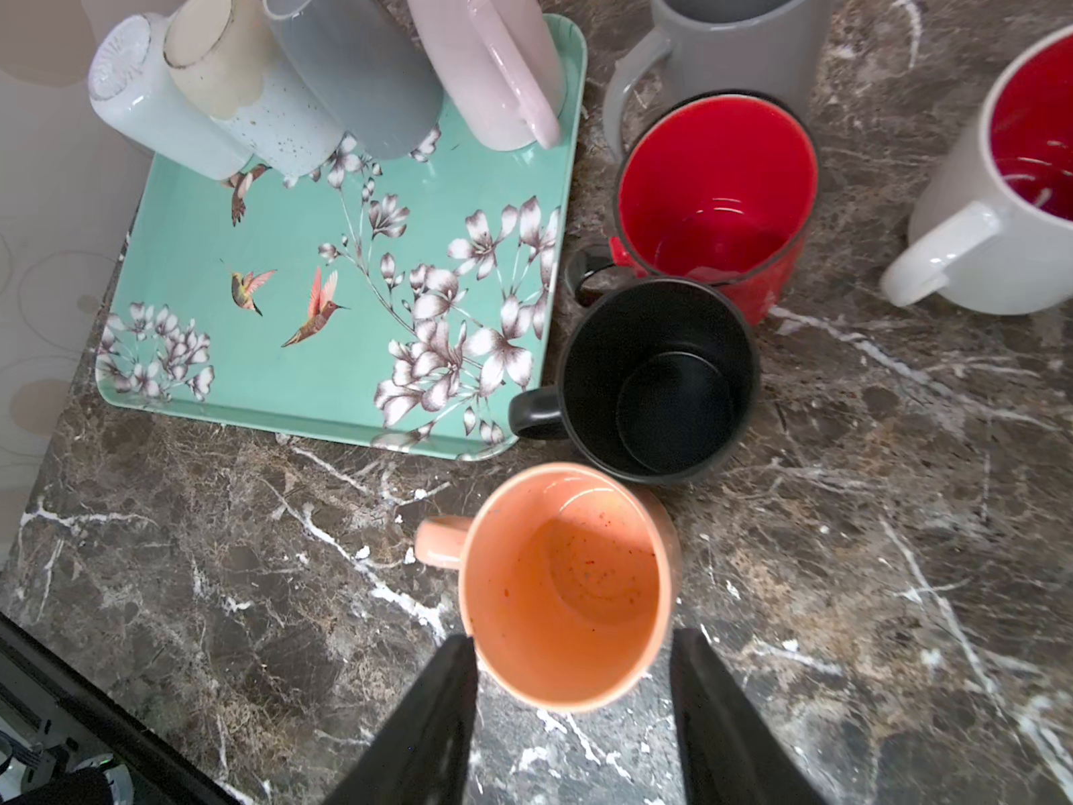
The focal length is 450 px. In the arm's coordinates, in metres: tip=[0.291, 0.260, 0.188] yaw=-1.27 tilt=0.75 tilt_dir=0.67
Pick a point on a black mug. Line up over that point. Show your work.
Black mug: pixel (652, 395)
Going straight down, the gripper lands at: (669, 561)
Gap right in the image: about -0.004 m
Gap up in the image: about 0.089 m
Image right, in the arm's axes = (cos(yaw), sin(yaw)) = (cos(-1.27), sin(-1.27)) = (0.296, -0.955)
Image up, in the arm's axes = (-sin(yaw), cos(yaw)) = (0.955, 0.296)
Move = gap right * image right + gap up * image up = -0.004 * (0.296, -0.955) + 0.089 * (0.955, 0.296) = (0.084, 0.030) m
Goal = tip + move = (0.291, 0.260) + (0.084, 0.030) = (0.375, 0.290) m
Distance to move = sqrt(0.084^2 + 0.030^2) = 0.089 m
Already lined up (within 0.02 m)? 0.089 >= 0.02, so no
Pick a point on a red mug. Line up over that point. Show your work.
Red mug: pixel (715, 191)
Going straight down, the gripper lands at: (669, 561)
Gap right in the image: about 0.041 m
Gap up in the image: about 0.192 m
Image right, in the arm's axes = (cos(yaw), sin(yaw)) = (cos(-1.27), sin(-1.27)) = (0.296, -0.955)
Image up, in the arm's axes = (-sin(yaw), cos(yaw)) = (0.955, 0.296)
Move = gap right * image right + gap up * image up = 0.041 * (0.296, -0.955) + 0.192 * (0.955, 0.296) = (0.195, 0.018) m
Goal = tip + move = (0.291, 0.260) + (0.195, 0.018) = (0.486, 0.278) m
Distance to move = sqrt(0.195^2 + 0.018^2) = 0.196 m
Already lined up (within 0.02 m)? 0.196 >= 0.02, so no
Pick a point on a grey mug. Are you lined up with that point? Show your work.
Grey mug: pixel (719, 43)
Going straight down, the gripper lands at: (669, 561)
Gap right in the image: about 0.045 m
Gap up in the image: about 0.203 m
Image right, in the arm's axes = (cos(yaw), sin(yaw)) = (cos(-1.27), sin(-1.27)) = (0.296, -0.955)
Image up, in the arm's axes = (-sin(yaw), cos(yaw)) = (0.955, 0.296)
Move = gap right * image right + gap up * image up = 0.045 * (0.296, -0.955) + 0.203 * (0.955, 0.296) = (0.207, 0.017) m
Goal = tip + move = (0.291, 0.260) + (0.207, 0.017) = (0.498, 0.277) m
Distance to move = sqrt(0.207^2 + 0.017^2) = 0.208 m
Lined up (within 0.02 m)? 0.208 >= 0.02, so no
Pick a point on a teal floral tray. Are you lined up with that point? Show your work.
Teal floral tray: pixel (340, 306)
Going straight down, the gripper lands at: (669, 561)
Gap right in the image: about -0.246 m
Gap up in the image: about 0.176 m
Image right, in the arm's axes = (cos(yaw), sin(yaw)) = (cos(-1.27), sin(-1.27)) = (0.296, -0.955)
Image up, in the arm's axes = (-sin(yaw), cos(yaw)) = (0.955, 0.296)
Move = gap right * image right + gap up * image up = -0.246 * (0.296, -0.955) + 0.176 * (0.955, 0.296) = (0.095, 0.287) m
Goal = tip + move = (0.291, 0.260) + (0.095, 0.287) = (0.386, 0.547) m
Distance to move = sqrt(0.095^2 + 0.287^2) = 0.302 m
Lined up (within 0.02 m)? 0.302 >= 0.02, so no
